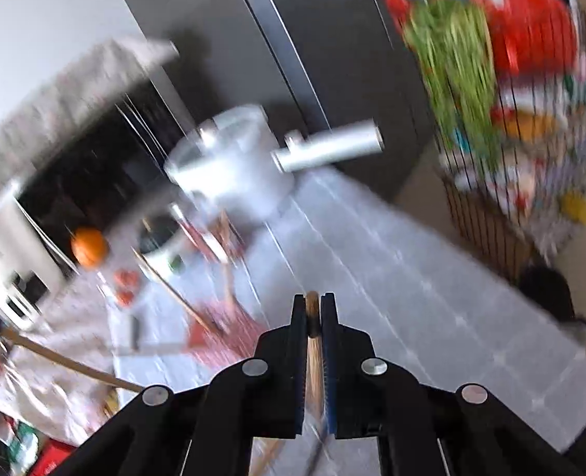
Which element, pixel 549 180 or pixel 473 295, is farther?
pixel 549 180

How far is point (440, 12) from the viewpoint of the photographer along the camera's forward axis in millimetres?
287

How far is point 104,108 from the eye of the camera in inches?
24.23

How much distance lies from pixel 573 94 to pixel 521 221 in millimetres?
245

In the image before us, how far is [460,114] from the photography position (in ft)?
1.195

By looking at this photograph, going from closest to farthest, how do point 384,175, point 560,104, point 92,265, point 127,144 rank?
point 560,104
point 92,265
point 127,144
point 384,175

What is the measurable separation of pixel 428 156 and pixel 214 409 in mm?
1158

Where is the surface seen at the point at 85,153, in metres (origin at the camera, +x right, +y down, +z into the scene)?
(-0.490, -0.192, 0.618)

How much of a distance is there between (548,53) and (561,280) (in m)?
0.427

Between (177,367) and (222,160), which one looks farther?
(222,160)

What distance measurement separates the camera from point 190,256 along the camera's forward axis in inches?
25.13

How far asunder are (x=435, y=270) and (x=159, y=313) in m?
0.514

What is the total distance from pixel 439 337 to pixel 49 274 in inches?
34.55

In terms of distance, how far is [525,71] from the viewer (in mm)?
265

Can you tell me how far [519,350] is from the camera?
268 mm

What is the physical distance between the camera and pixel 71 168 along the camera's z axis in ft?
1.968

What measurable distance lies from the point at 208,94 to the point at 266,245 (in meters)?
0.580

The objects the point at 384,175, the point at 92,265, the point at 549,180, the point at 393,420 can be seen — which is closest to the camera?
the point at 393,420

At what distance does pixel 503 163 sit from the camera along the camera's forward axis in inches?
16.26

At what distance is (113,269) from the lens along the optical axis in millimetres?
666

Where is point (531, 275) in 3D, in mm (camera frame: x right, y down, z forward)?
(476, 81, 508)

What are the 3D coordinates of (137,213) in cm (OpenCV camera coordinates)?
(-40.1, -5.9, 75.5)
